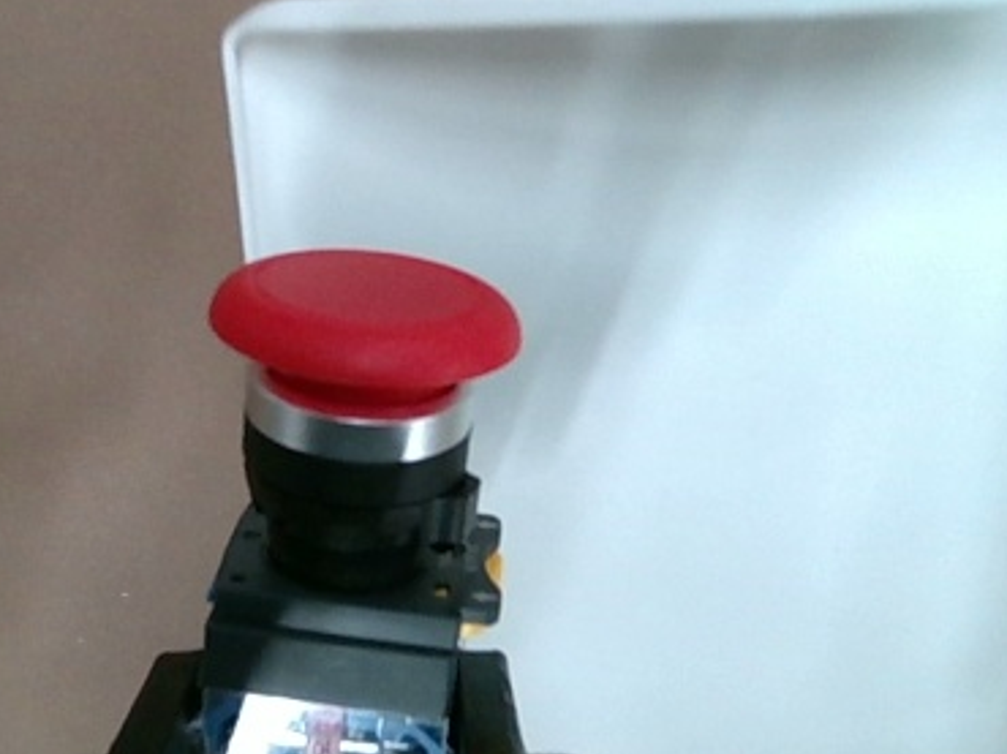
(1) What's the red button at (x=357, y=333)'s width? Give it in centimeters.
Solution: 3.7
